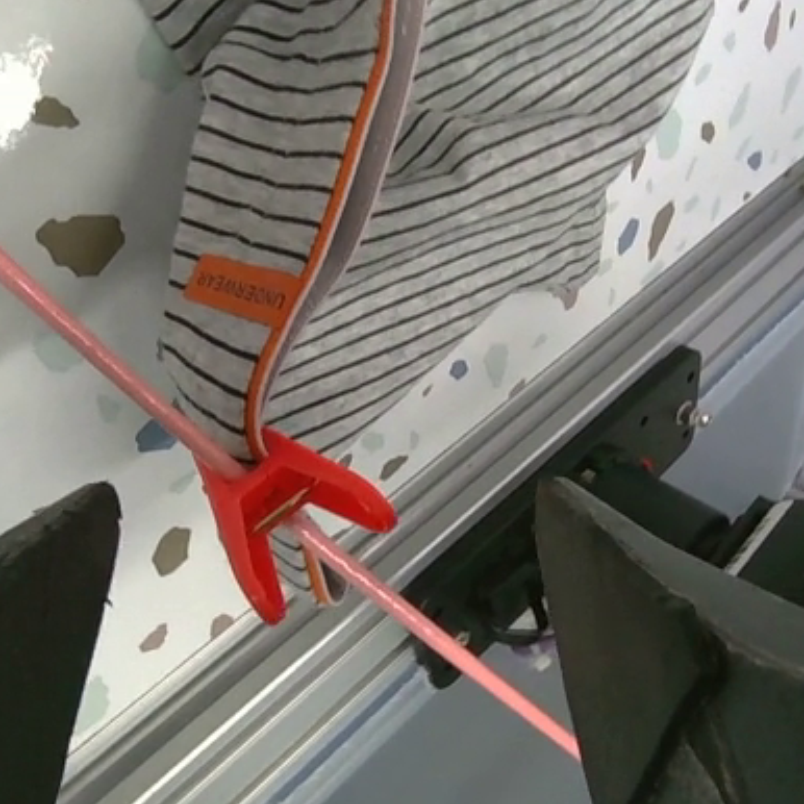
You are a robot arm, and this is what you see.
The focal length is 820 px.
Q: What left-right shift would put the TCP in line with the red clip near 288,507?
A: 0.9 cm left
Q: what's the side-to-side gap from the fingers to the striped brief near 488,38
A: 3.9 cm right
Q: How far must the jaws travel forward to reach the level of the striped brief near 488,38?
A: Approx. 12.5 cm
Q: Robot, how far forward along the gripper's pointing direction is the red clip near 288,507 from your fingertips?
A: Approx. 0.7 cm
